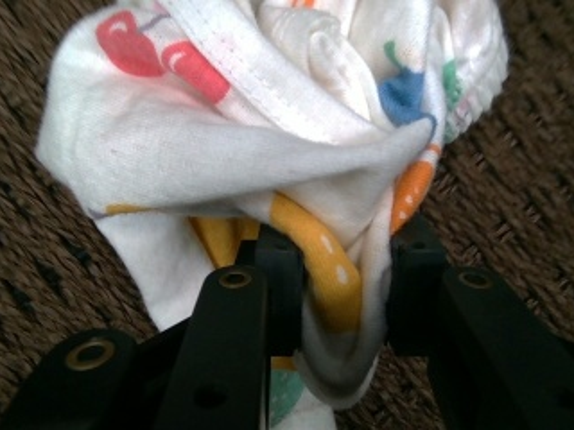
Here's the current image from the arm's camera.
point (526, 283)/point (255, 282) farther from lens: point (526, 283)
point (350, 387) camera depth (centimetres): 8.5
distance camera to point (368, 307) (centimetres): 8.0
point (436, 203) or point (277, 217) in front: point (277, 217)
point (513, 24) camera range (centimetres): 11.8
